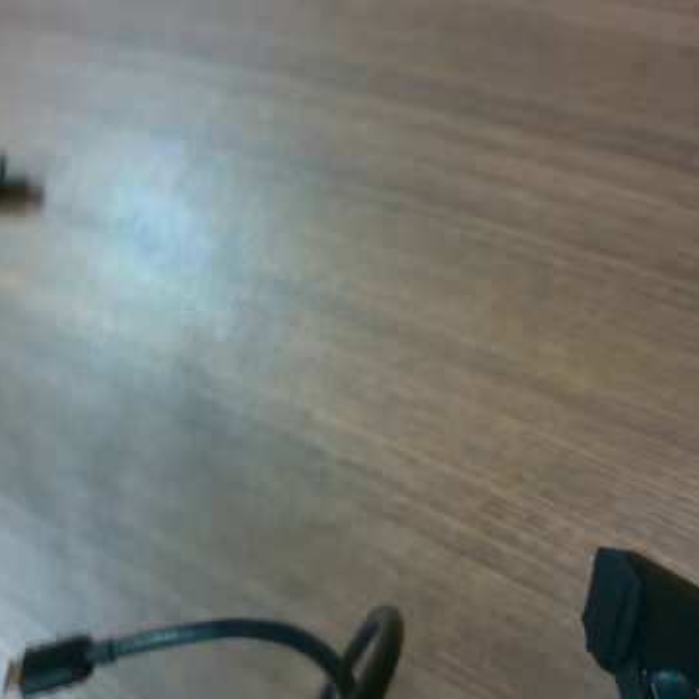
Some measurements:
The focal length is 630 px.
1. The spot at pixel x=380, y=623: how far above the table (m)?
0.00 m
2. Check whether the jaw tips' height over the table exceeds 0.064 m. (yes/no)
yes
